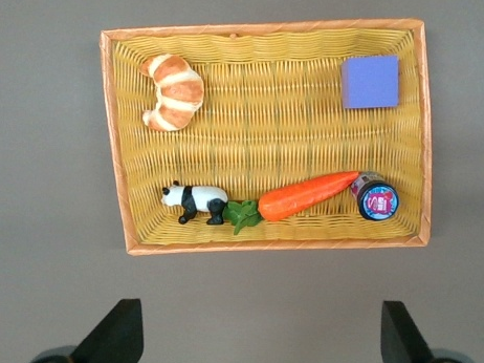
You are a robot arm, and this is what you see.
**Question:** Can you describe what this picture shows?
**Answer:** A yellow woven basket with a wooden rim sits on a grey surface, holding a croissant, a blue-purple block, a toy panda, a carrot with a green top and a small dark jar, with two black gripper fingers at the bottom edge.

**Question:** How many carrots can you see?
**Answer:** There is one carrot.

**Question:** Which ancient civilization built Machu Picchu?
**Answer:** The Inca built Machu Picchu.

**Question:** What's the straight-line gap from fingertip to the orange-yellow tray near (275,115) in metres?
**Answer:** Distance from the claw tips to the orange-yellow tray near (275,115) is estimated at 0.424 meters.

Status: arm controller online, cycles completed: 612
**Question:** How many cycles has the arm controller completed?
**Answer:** It has completed 612 cycles.

